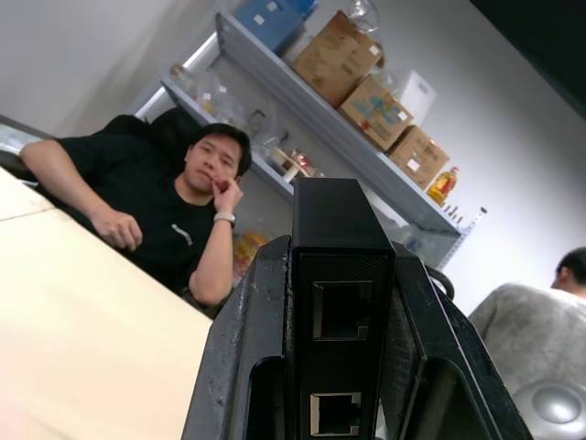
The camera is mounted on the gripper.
Could you work out the distance between the seated person at (175,210) and the surface at (363,241)?
1.082 meters
Could you work out the distance between the surface at (236,366) and the box at (341,229)?
0.036 meters
Could you work out the distance between the surface at (286,242) and the surface at (348,279)?
0.020 meters
